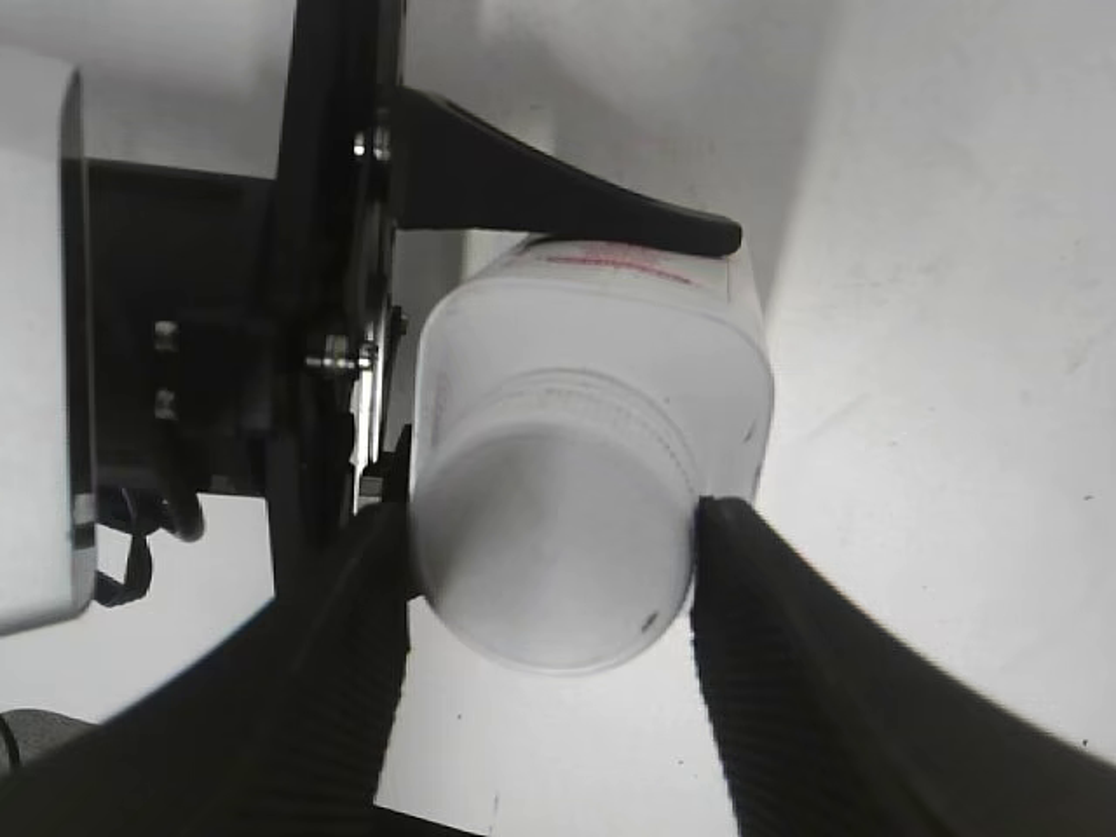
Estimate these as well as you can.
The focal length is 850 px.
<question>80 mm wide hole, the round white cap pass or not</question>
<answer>Yes</answer>
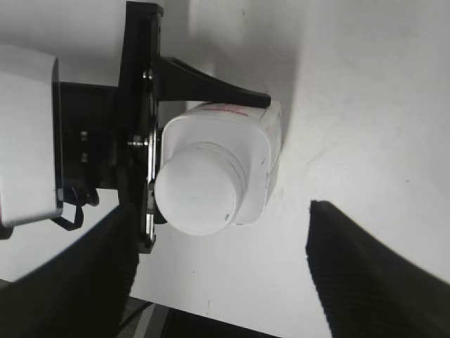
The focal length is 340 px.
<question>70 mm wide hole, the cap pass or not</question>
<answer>Yes</answer>
